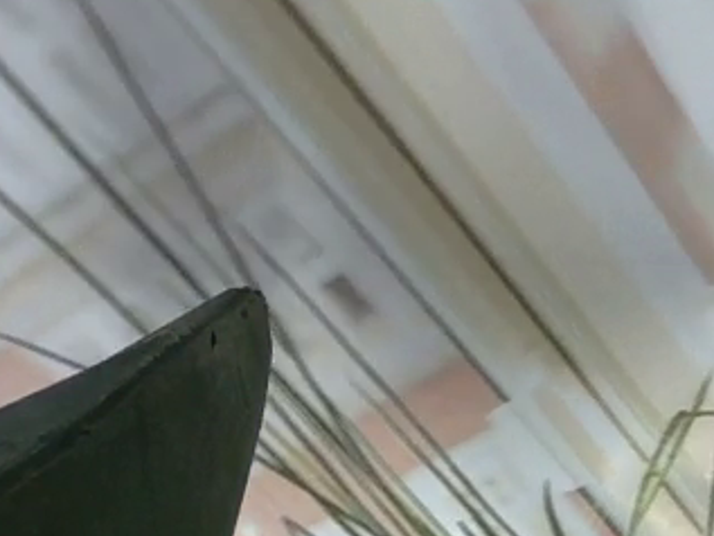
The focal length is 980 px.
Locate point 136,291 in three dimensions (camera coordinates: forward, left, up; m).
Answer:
(0.174, 0.036, -0.003)

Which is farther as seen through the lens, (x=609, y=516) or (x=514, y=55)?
(x=609, y=516)

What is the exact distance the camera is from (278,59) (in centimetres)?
15.1

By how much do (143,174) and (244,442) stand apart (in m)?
0.047

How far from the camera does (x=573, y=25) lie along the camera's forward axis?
0.470ft

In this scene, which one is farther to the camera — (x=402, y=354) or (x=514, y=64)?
(x=402, y=354)

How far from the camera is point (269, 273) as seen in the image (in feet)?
0.557

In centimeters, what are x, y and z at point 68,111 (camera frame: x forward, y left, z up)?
(15.8, 4.3, 2.4)

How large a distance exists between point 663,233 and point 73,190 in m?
0.096

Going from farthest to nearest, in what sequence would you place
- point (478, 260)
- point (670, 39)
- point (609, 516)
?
point (609, 516), point (478, 260), point (670, 39)

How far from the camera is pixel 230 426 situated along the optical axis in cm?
13.8

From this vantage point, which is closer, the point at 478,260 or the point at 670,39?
the point at 670,39

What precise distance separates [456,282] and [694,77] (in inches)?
2.08

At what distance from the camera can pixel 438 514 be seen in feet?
0.635

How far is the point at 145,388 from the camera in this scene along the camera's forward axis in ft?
0.359

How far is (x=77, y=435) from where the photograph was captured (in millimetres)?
97

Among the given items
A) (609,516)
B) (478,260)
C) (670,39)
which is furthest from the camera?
(609,516)

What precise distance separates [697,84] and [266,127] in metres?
0.068

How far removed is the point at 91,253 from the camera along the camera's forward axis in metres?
0.171

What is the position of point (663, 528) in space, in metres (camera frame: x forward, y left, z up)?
(0.192, -0.061, -0.052)

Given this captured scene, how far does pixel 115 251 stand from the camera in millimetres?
170

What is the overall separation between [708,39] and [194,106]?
80 mm

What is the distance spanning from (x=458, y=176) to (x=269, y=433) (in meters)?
0.062
